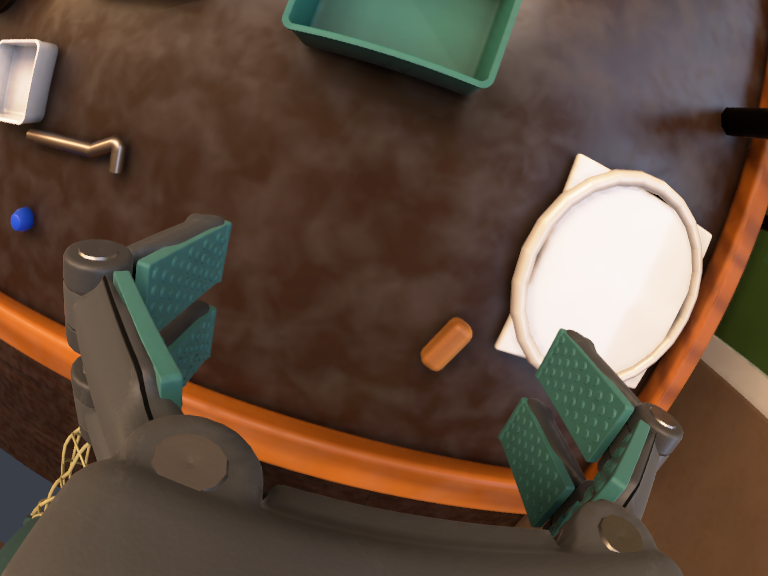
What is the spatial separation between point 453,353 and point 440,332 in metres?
0.02

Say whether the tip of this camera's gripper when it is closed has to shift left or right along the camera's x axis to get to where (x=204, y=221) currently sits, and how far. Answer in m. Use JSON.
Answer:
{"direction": "left", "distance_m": 0.050}

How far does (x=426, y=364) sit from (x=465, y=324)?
0.05 meters

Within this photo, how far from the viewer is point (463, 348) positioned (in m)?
0.38

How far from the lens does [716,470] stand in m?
0.72

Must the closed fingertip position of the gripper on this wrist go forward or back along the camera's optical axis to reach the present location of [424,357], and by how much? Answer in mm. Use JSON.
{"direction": "forward", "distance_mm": 230}

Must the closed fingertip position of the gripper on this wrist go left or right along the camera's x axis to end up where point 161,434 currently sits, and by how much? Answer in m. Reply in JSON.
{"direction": "left", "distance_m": 0.023}

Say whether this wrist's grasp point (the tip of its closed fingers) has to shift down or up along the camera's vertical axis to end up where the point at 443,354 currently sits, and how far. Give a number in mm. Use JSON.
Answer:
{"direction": "down", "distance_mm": 42}

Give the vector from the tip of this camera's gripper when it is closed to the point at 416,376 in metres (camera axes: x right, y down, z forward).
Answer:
(0.034, 0.071, 0.261)

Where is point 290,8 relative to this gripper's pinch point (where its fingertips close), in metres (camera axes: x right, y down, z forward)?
(-0.064, -0.212, 0.090)

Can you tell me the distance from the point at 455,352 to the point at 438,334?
0.077 ft

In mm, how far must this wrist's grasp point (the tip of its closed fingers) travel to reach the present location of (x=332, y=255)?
227

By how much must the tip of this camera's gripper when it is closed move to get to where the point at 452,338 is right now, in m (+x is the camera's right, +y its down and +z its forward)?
(0.063, 0.027, 0.219)

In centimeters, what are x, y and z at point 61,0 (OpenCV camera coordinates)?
(-35.4, -31.6, 24.0)

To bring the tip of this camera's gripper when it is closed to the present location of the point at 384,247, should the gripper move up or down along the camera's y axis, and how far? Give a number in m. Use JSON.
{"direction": "up", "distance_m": 0.054}

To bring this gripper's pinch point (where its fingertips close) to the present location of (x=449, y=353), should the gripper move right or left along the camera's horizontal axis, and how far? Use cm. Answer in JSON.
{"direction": "right", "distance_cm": 6.1}

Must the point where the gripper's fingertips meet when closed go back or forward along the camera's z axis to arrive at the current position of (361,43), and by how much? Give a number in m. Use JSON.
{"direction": "forward", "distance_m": 0.101}

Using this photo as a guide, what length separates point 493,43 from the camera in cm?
24.7

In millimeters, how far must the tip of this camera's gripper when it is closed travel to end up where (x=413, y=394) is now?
286

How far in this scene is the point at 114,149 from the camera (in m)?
0.29
